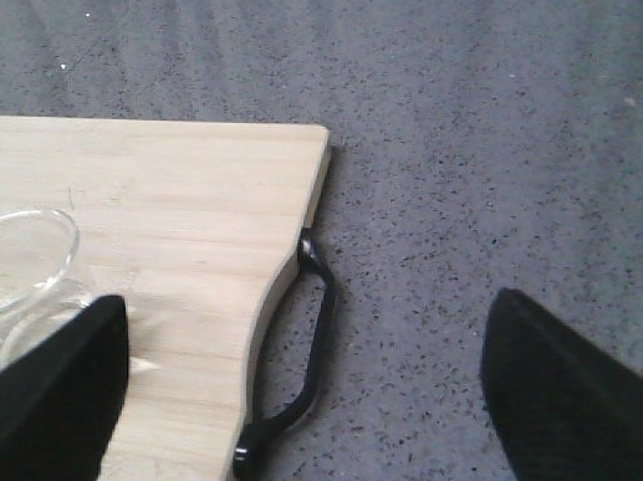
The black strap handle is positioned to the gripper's left.
